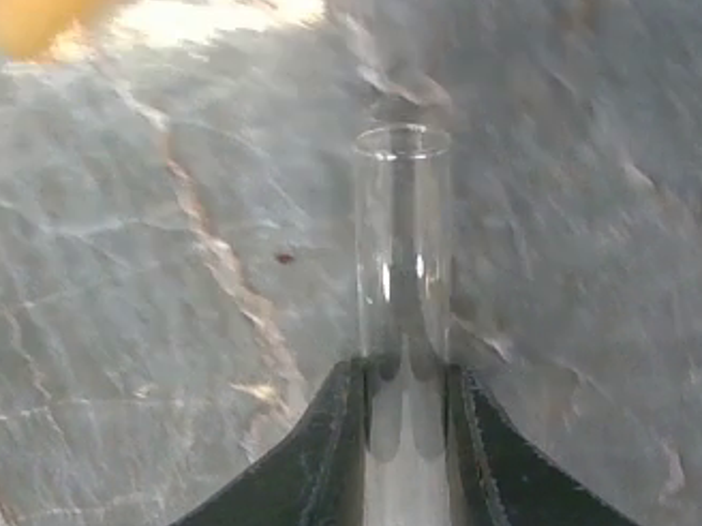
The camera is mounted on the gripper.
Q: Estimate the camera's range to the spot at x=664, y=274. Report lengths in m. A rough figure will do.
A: 0.13 metres
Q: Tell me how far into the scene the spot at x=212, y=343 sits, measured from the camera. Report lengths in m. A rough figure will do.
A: 0.15 metres
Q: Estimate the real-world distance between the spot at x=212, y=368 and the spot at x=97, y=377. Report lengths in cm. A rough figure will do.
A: 2 centimetres
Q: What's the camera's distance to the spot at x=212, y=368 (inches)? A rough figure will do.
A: 6 inches
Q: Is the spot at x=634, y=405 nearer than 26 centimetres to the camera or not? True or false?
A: true
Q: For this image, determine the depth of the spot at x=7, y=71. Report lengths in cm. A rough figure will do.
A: 14 centimetres
